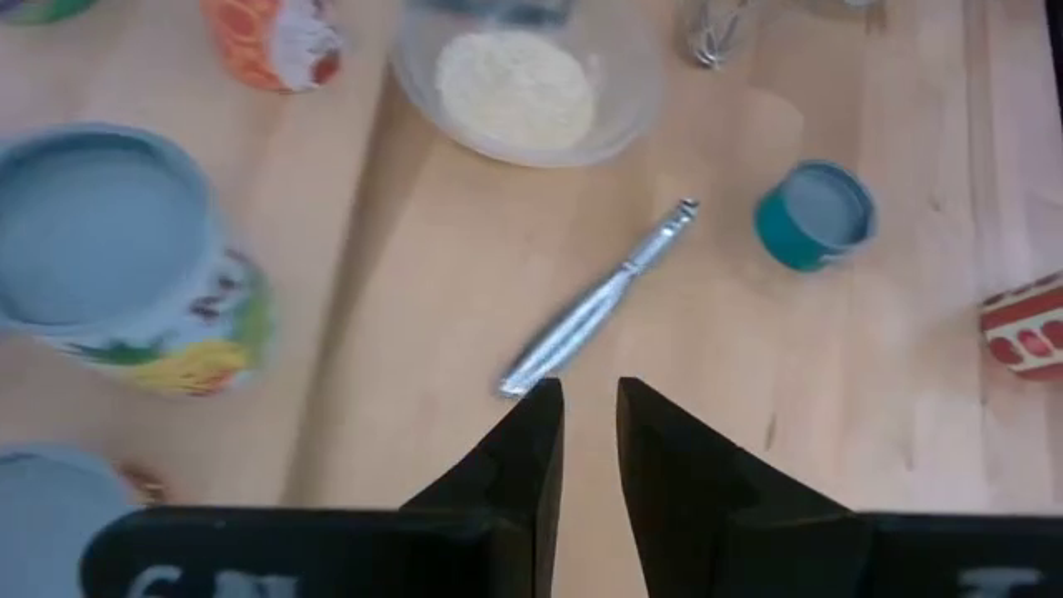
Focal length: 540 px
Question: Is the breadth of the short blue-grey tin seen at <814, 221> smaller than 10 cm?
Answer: yep

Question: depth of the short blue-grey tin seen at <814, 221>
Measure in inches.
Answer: approximately 13.0 in

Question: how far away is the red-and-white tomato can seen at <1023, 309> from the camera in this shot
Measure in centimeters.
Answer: approximately 33.5 cm

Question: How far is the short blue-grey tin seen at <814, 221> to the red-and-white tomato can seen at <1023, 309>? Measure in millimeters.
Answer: approximately 146 mm

